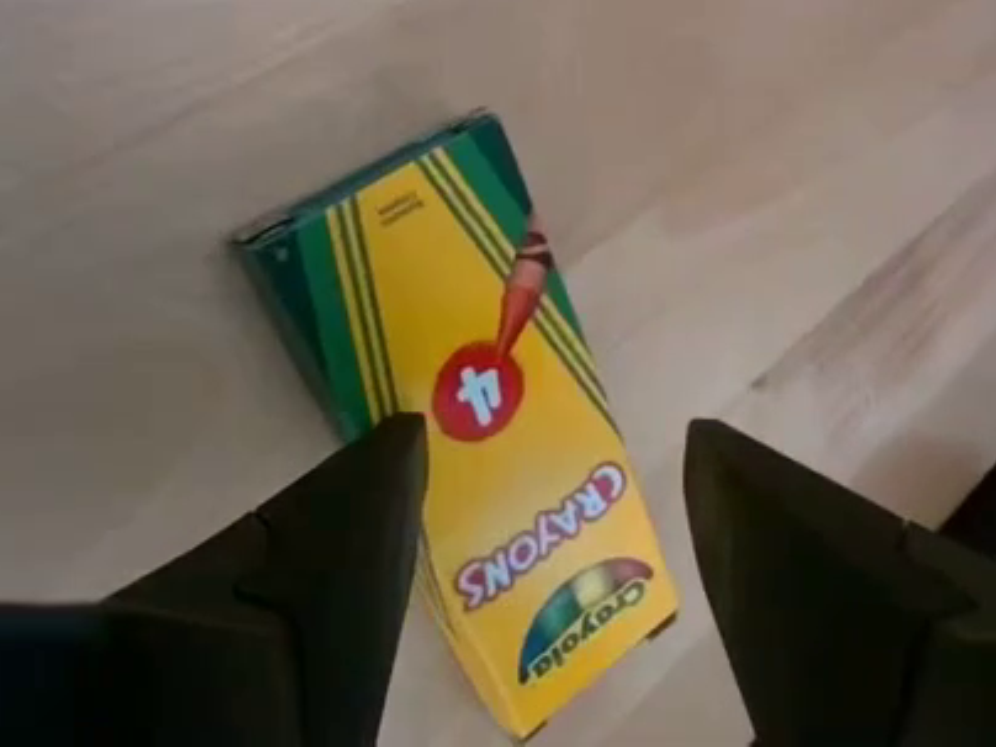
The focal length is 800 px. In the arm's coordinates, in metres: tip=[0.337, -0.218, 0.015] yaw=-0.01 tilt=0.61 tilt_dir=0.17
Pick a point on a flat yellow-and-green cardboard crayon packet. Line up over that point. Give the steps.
Flat yellow-and-green cardboard crayon packet: pixel (469, 415)
Spot straight below the gripper: (494, 421)
Offset right in the image ≈ -0.004 m
Offset up in the image ≈ 0.002 m
Image right, in the arm's axes = (cos(yaw), sin(yaw)) = (cos(-0.01), sin(-0.01)) = (1.000, -0.010)
Image up, in the arm's axes = (-sin(yaw), cos(yaw)) = (0.010, 1.000)
Move = offset right × image right + offset up × image up = -0.004 × (1.000, -0.010) + 0.002 × (0.010, 1.000) = (-0.004, 0.002) m
Goal = tip + move = (0.337, -0.218) + (-0.004, 0.002) = (0.333, -0.216) m
Distance to move = √((-0.004)² + 0.002²) = 0.004 m
Lined up before the move (within 0.02 m)? 0.004 < 0.02, so yes
